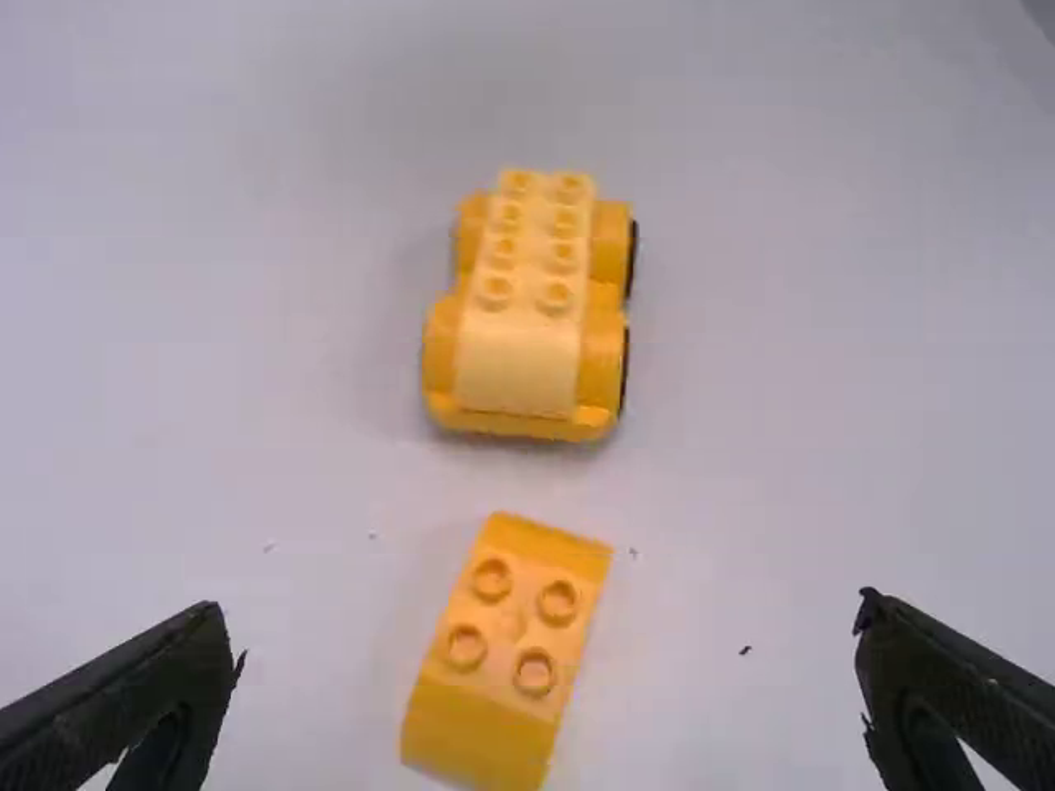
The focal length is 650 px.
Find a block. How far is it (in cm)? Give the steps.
Position in the image: (506, 650)
Edge pixels: (435, 635), (574, 676)
Size in pixels = √((574 - 435)² + (676 - 635)²) = 145 px
Actual size ≈ 3.2 cm
Depth = focal length × actual size / size in pixels = 650 × 3.2 / 145 = 14.3 cm
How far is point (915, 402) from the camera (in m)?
0.204
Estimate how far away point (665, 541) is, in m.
0.177
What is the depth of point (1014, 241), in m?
0.248
